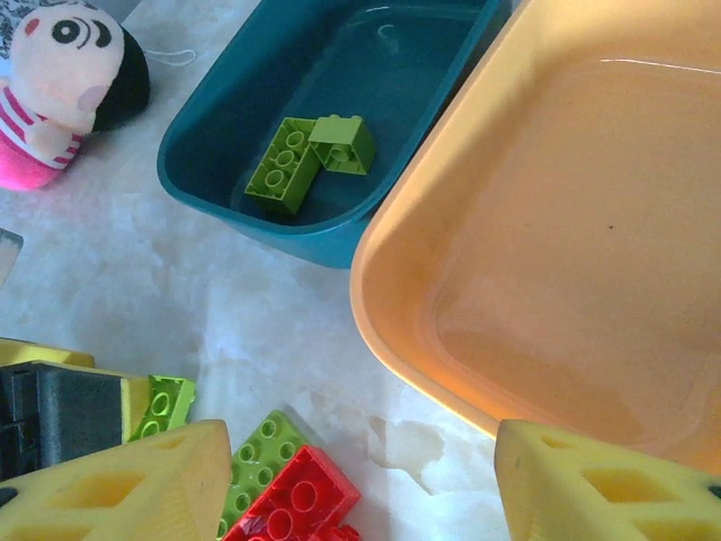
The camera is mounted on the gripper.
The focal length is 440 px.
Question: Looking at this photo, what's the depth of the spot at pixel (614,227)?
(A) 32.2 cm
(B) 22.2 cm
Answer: (B) 22.2 cm

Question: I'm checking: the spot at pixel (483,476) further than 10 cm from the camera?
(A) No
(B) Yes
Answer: (B) Yes

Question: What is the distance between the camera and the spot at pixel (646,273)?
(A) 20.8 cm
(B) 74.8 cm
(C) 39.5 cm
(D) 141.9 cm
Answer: (A) 20.8 cm

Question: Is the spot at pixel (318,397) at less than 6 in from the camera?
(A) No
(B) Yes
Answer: (A) No

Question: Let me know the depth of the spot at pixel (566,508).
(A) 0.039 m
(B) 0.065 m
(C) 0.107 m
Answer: (B) 0.065 m

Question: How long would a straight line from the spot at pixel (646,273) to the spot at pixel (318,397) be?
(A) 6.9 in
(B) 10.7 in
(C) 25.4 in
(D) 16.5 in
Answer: (A) 6.9 in

